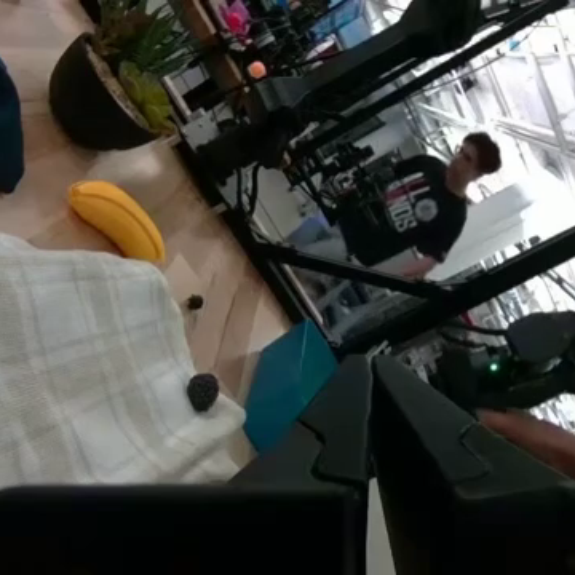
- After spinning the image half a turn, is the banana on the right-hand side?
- yes
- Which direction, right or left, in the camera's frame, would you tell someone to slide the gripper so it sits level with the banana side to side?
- left
